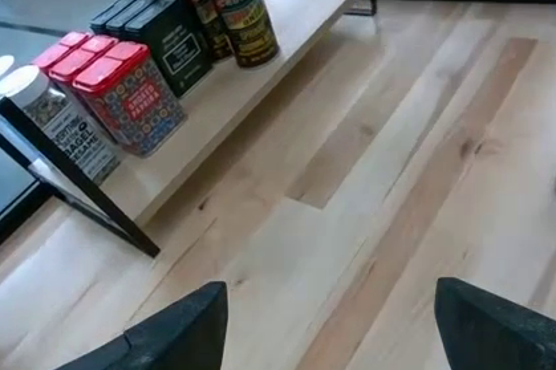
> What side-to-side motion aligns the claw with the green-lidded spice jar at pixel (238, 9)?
5.8cm left
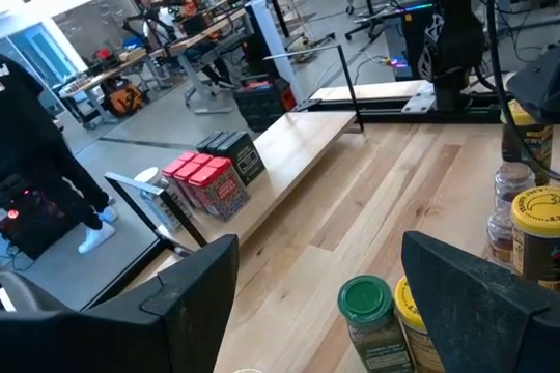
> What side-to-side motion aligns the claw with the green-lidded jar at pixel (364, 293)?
5.4cm right
